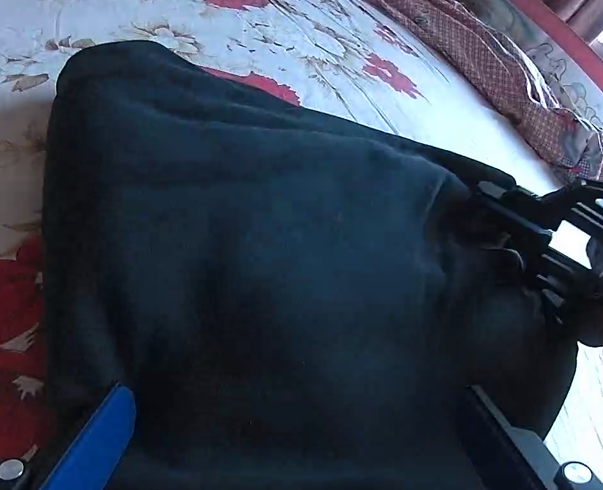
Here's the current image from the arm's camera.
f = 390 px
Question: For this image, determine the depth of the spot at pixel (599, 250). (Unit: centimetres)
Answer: 19.9

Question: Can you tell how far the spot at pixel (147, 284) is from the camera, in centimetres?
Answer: 11.9

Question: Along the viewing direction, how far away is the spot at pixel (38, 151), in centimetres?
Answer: 16.1

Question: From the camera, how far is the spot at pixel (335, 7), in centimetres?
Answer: 57.9

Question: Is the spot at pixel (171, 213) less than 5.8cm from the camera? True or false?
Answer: false

